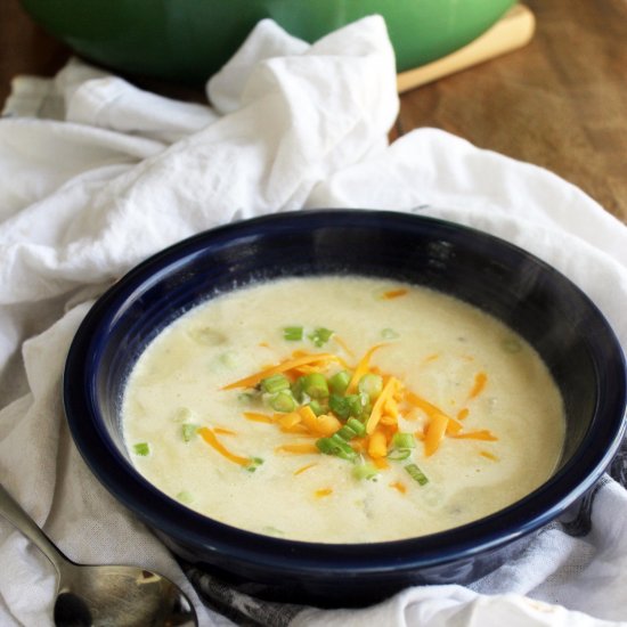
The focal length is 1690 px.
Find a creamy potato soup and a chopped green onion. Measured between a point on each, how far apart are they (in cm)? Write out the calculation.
Creamy potato soup: pixel (342, 409), depth ~ 53.7 cm
Chopped green onion: pixel (336, 447), depth ~ 52.5 cm
Offset in the image plane ~ 1.1 cm
Depth offset = 53.7 - 52.5 = 1.2 cm
Total distance = sqrt(offset in the image plane**2 + depth offset**2) = sqrt(1.1**2 + 1.2**2) = 1.6 cm
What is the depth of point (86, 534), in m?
0.522
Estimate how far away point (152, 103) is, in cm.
68.5
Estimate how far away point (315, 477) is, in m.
0.520
